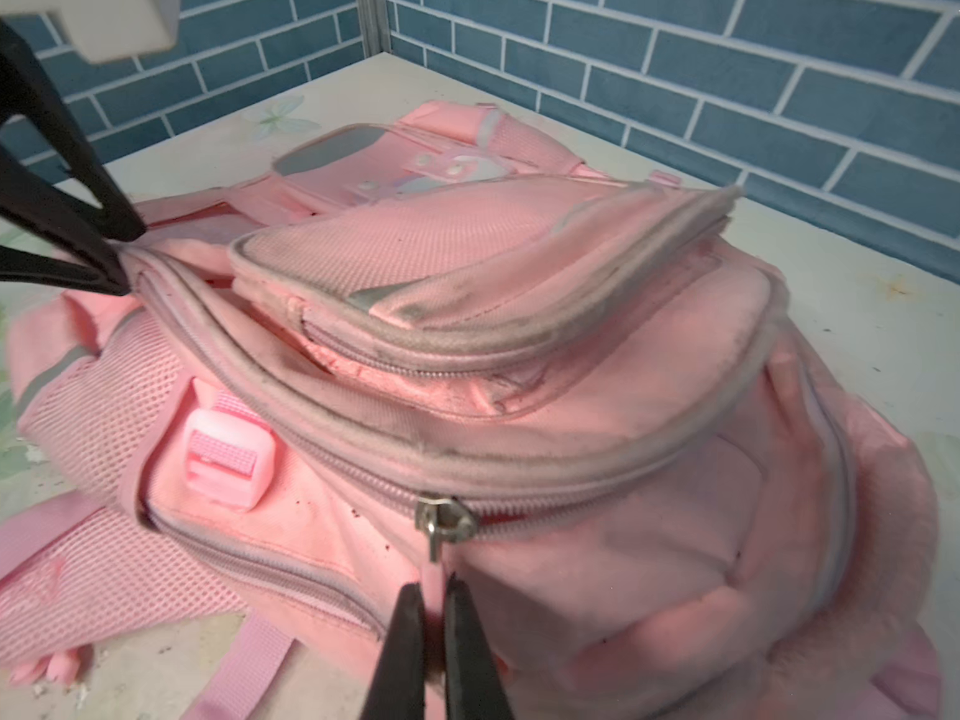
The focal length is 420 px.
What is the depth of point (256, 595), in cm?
14.8
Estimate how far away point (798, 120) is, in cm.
35.1
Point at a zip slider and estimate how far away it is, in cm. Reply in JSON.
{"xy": [445, 519], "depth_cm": 9.3}
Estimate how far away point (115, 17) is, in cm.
10.8
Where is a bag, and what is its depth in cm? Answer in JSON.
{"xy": [466, 338], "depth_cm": 11.1}
